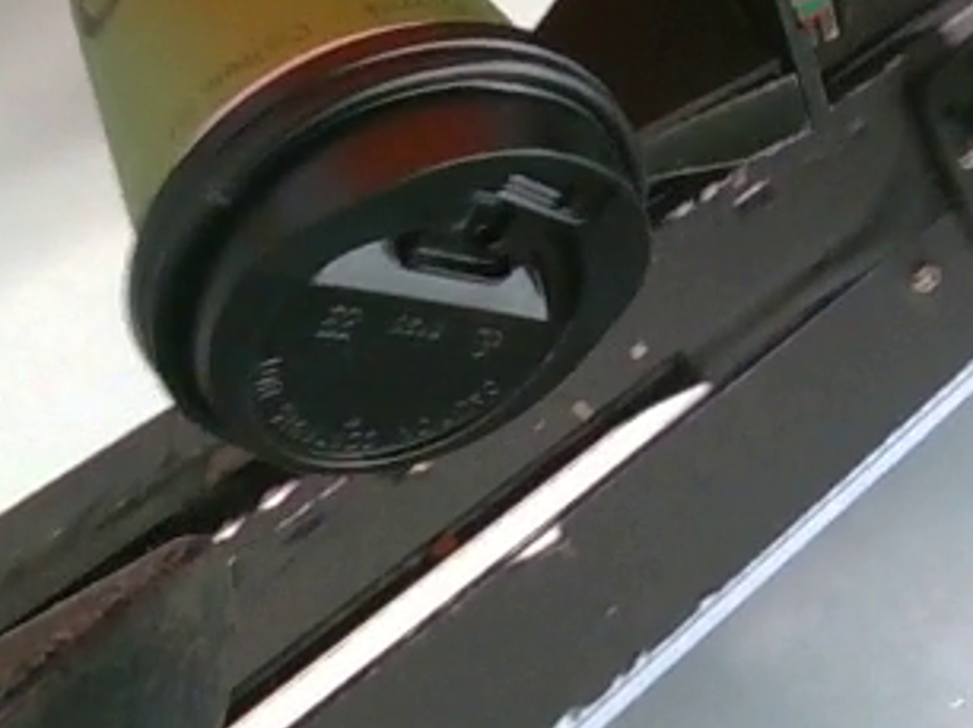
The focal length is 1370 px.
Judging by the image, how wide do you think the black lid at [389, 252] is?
approximately 8.3 cm
